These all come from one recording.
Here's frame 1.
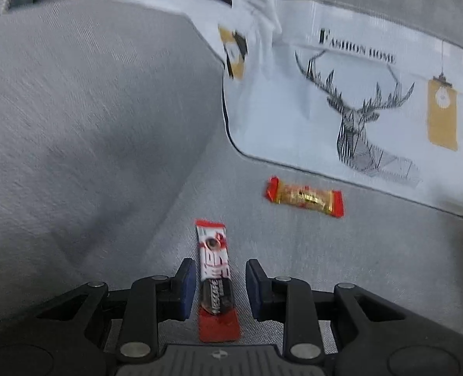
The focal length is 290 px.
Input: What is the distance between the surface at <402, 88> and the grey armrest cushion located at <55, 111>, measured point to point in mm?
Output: 440
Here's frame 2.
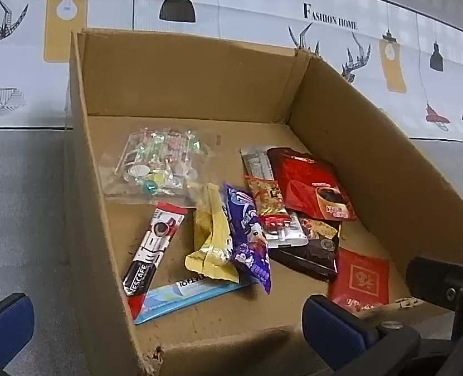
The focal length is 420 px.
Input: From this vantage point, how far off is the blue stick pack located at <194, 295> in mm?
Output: 278
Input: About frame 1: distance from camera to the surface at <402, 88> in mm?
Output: 363
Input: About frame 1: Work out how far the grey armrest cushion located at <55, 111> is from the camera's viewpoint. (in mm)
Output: 89
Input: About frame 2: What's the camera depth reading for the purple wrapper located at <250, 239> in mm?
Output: 310
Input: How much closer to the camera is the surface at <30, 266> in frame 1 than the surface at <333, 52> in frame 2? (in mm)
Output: 631
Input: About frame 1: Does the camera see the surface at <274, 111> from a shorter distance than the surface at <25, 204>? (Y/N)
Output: N
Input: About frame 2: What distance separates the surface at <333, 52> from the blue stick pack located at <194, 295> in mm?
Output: 578
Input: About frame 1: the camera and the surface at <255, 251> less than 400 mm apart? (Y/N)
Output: Y
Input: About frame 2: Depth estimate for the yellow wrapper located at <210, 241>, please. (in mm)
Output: 293
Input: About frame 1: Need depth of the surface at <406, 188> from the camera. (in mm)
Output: 298
